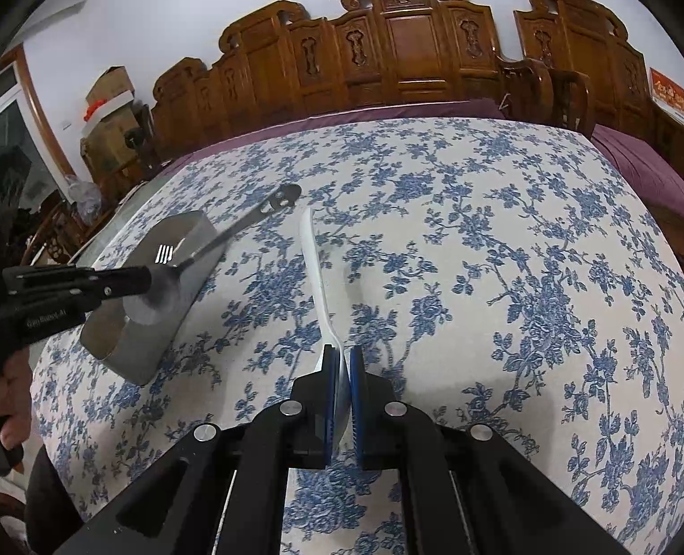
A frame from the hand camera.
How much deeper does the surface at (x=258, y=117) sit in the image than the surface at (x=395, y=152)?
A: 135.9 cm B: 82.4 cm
B
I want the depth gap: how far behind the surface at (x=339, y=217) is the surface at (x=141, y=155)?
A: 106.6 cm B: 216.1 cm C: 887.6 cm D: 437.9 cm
A
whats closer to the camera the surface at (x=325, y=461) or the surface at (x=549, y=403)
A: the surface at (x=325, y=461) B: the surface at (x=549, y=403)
A
